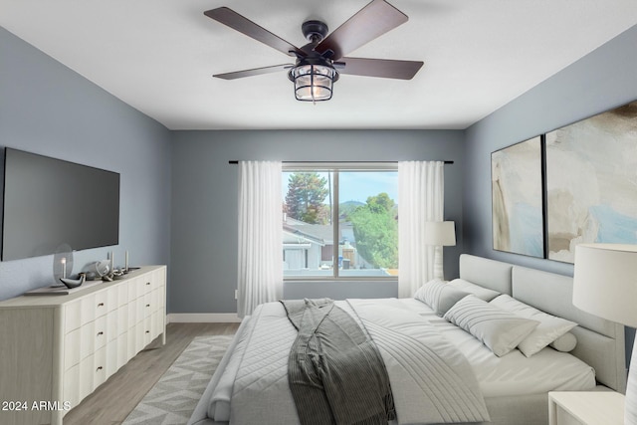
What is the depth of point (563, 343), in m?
2.395
